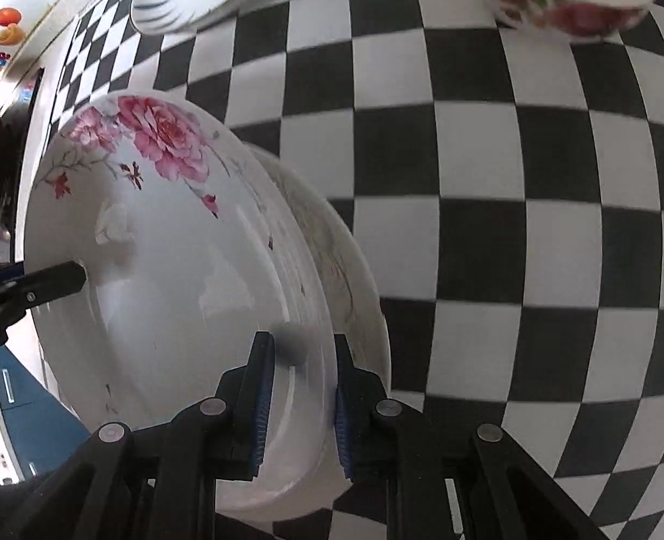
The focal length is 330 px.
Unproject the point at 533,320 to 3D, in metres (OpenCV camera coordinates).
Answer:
(0.092, 0.023, 0.132)

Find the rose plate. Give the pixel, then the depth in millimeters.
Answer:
(171, 280), 143 millimeters

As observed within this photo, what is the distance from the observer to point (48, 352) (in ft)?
0.49

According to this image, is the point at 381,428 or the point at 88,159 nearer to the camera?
the point at 381,428

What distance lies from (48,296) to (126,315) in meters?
0.06

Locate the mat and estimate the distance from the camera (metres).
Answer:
(543,226), 0.128 metres

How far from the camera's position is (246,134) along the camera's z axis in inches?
7.06

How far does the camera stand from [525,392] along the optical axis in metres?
0.13

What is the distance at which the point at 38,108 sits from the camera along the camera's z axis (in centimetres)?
32.0

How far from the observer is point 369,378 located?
0.302 feet

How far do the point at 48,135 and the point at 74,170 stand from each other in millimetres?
301

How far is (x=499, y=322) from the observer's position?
5.43 inches

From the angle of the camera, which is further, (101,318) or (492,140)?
(101,318)

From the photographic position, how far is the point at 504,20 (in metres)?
0.12

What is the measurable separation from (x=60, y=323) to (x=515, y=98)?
283 mm

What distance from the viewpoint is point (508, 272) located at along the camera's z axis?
136 mm

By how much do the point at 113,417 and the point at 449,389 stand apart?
190mm

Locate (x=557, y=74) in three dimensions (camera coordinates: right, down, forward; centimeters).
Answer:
(11.5, -9.4, 11.7)

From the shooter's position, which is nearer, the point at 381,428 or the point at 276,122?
the point at 381,428
